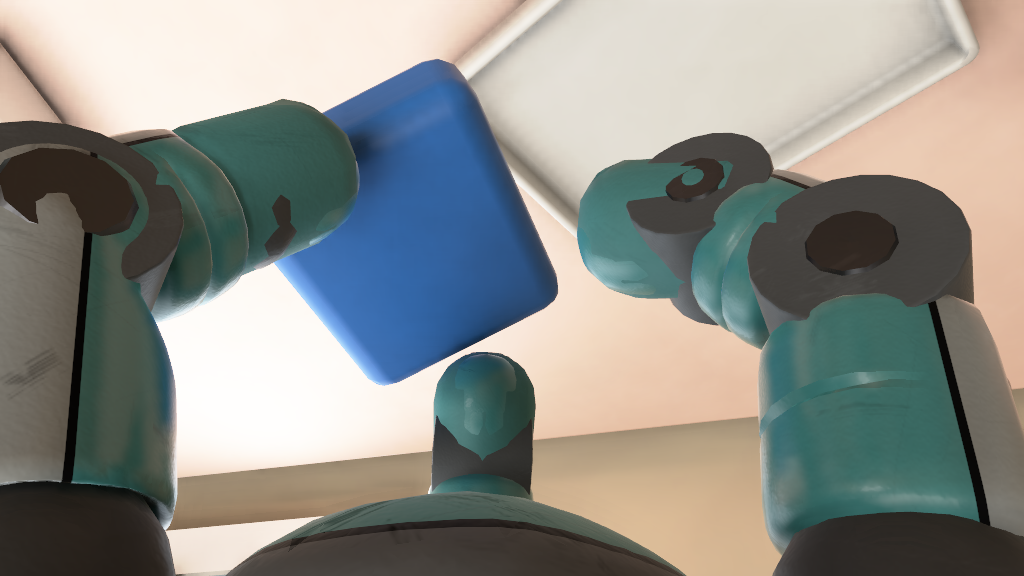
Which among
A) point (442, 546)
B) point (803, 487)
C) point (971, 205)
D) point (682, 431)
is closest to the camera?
point (442, 546)

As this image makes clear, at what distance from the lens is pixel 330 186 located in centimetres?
10.1

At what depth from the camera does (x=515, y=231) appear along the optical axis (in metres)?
0.140

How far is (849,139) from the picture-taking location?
1.730 ft

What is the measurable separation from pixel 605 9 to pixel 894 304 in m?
0.426

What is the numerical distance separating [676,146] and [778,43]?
0.421m

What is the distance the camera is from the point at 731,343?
70.2 centimetres

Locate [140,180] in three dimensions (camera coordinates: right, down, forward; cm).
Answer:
(-4.3, -1.2, 7.8)

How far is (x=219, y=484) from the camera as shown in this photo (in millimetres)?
984

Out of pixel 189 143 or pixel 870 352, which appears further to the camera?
pixel 189 143

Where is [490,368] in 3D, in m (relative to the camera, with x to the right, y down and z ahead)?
(-0.005, 0.017, 0.146)

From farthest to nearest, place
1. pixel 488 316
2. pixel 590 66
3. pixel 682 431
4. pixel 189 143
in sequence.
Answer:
pixel 682 431 > pixel 590 66 > pixel 488 316 > pixel 189 143

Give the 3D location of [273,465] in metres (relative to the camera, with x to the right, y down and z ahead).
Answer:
(-0.310, 0.231, 0.885)

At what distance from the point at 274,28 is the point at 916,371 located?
19.28 inches

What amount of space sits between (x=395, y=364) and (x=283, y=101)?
65mm

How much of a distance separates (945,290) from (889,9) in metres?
0.470

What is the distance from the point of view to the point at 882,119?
515mm

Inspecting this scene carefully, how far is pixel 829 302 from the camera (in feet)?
0.239

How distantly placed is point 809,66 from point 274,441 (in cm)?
71.2

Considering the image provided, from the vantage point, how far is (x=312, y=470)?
0.967m

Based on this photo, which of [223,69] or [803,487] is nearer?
[803,487]

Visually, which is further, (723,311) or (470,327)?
(470,327)

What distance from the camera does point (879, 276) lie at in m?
0.072
